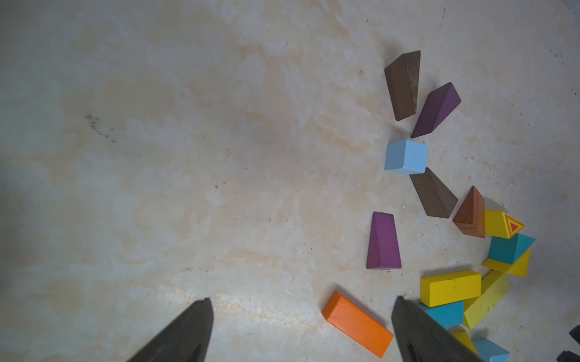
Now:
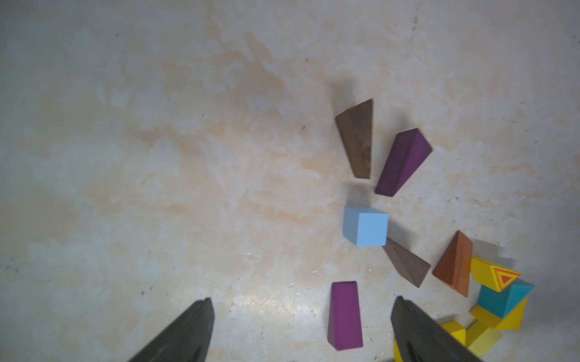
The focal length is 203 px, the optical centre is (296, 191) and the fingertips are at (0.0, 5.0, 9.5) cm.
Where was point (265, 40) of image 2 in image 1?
out of view
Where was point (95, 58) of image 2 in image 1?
out of view
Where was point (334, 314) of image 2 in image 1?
[374, 242]
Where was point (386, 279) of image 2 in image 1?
[416, 218]
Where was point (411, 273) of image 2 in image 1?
[442, 203]
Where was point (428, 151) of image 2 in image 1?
[458, 102]
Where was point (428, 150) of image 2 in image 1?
[458, 101]
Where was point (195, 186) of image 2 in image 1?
[274, 100]
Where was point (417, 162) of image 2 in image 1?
[448, 110]
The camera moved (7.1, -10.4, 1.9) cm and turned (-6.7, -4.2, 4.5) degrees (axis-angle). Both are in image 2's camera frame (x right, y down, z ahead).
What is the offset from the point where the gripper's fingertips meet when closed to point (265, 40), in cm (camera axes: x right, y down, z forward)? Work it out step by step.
Same point in image 1: out of view, so can't triangulate
Depth by eye: about 17.4 cm
Right of the camera: about -2.7 cm
Down from the camera: about -12.2 cm
Offset = (right, down, depth) - fingertips = (-2.7, -12.2, 17.4) - (0.0, 5.0, 9.5) = (-2.7, -17.2, 7.9) cm
Would closing now pinch that exact spot? no
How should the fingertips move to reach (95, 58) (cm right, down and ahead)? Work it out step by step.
Same point in image 1: out of view, so can't triangulate
Depth by eye: about 15.0 cm
Right of the camera: about -14.9 cm
Down from the camera: about -9.2 cm
Offset = (right, down, depth) - fingertips = (-14.9, -9.2, 15.0) - (0.0, 5.0, 9.5) = (-14.9, -14.2, 5.5) cm
Would closing now pinch that exact spot? no
